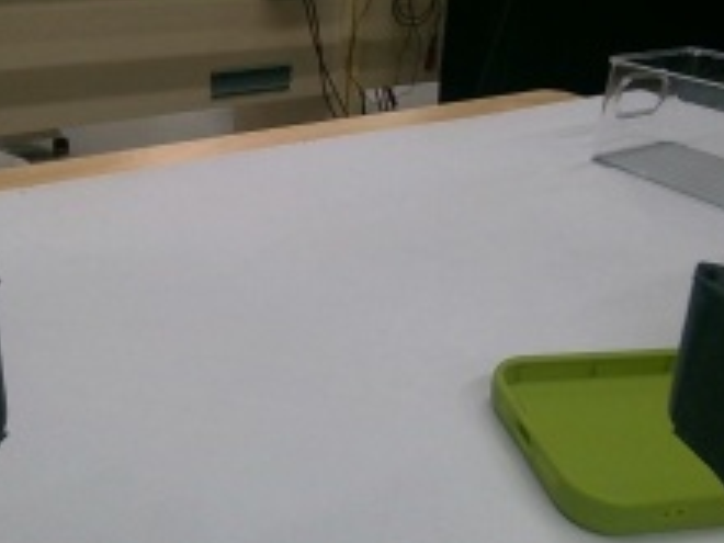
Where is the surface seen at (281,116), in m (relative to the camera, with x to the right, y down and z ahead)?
(-0.205, -0.384, 1.754)

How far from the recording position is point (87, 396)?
256mm

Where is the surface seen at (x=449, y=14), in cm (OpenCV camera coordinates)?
(19.0, -58.2, 164.1)

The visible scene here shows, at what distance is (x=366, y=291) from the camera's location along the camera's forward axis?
34.6cm

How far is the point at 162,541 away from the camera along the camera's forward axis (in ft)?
0.670

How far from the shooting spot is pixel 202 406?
0.848 feet

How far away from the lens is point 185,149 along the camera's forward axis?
55.6 cm

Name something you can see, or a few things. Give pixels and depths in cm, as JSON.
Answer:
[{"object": "case", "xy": [610, 432], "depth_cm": 26.9}]

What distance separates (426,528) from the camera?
222 millimetres

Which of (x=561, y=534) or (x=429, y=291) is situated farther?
(x=429, y=291)

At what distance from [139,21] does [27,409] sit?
1.367 m

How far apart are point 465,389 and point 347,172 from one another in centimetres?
23.3

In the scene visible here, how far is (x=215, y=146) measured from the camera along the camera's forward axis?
567 millimetres

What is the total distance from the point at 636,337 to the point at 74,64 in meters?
1.359

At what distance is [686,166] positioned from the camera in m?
0.497

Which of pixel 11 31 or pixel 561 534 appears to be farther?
pixel 11 31

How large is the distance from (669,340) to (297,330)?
16.1cm

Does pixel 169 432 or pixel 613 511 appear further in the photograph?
pixel 169 432
